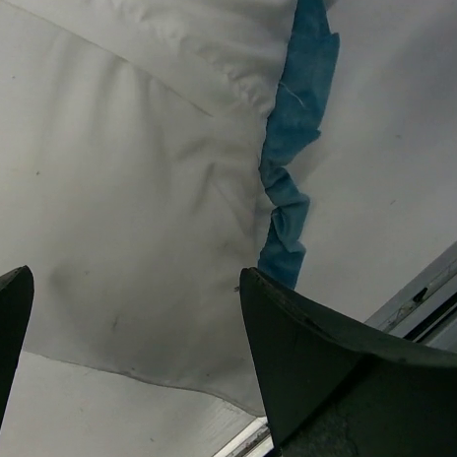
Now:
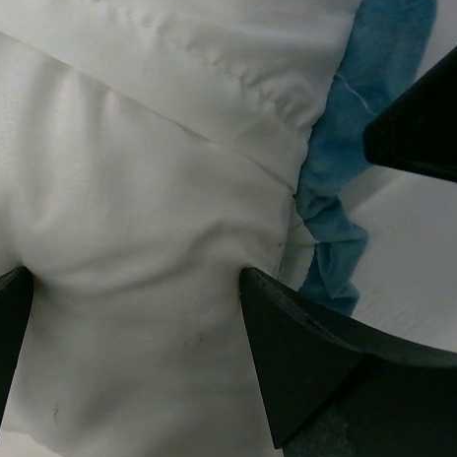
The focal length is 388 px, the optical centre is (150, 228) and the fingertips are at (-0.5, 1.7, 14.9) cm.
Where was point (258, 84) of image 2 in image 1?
[238, 79]
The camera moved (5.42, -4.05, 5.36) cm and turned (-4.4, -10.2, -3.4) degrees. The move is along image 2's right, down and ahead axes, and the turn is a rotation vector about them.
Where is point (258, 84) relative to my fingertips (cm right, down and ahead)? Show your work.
Same point in image 1: (238, 79)
Lens distortion: small
With the camera's turn undone = (238, 79) rotated by (4.4, 10.2, 3.4) degrees = (330, 41)
Shift in x = 330 - 258 = 72 px
Pixels from centre = 330 - 150 = 180 px
Depth = (focal length × move right - pixels from centre × move ahead) / shift = (388 × 5.42 - 180 × 5.36) / 72 = (2102.96 - 964.8) / 72 = 1138.16 / 72 = 15.8 cm
Right of the camera = (x - centre x) × depth / focal length = (258 - 150) × 15.8 / 388 = 4.4 cm
Down from the camera = (y - centre y) × depth / focal length = (84 - 228) × 15.8 / 388 = -5.9 cm
Offset = (right, down, depth) - fingertips = (4.4, -5.9, 15.8) - (-0.5, 1.7, 14.9) = (4.9, -7.6, 0.9) cm
Would closing now pinch that exact spot? no
